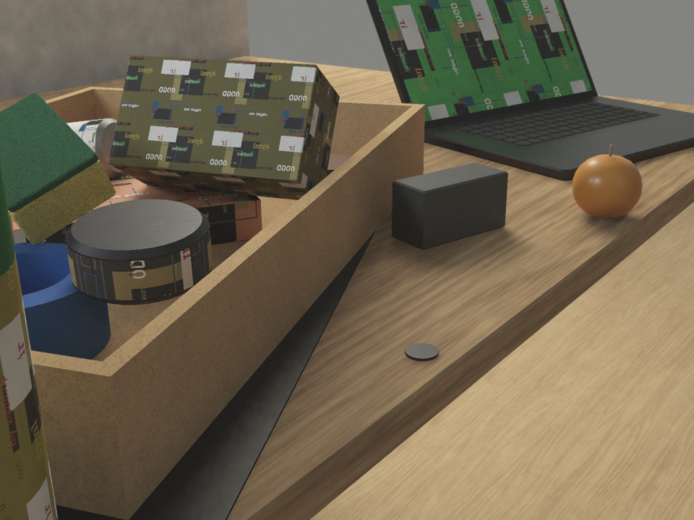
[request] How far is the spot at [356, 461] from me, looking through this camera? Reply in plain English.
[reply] Approximately 18.4 inches.
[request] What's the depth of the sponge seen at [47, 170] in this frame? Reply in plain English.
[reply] Around 22.8 inches.
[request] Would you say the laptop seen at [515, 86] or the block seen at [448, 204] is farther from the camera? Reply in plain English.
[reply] The laptop.
